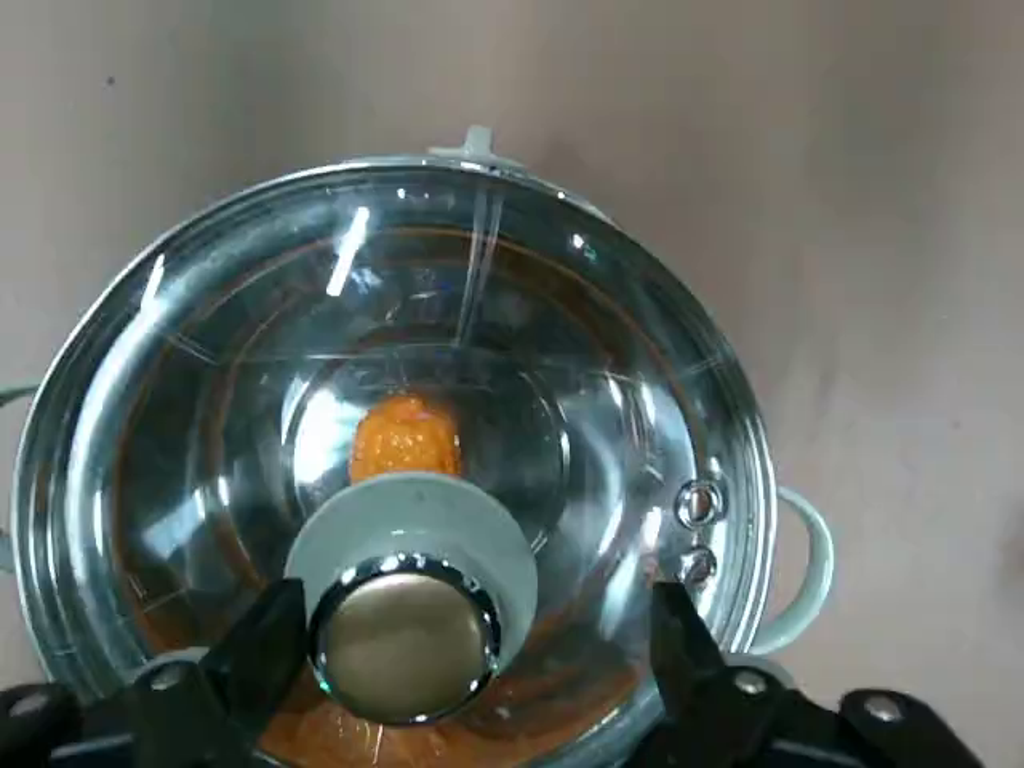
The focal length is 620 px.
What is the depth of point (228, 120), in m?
0.30
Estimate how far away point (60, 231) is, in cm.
30.0
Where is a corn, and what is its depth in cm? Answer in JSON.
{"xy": [404, 442], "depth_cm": 22.7}
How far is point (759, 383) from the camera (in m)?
0.34
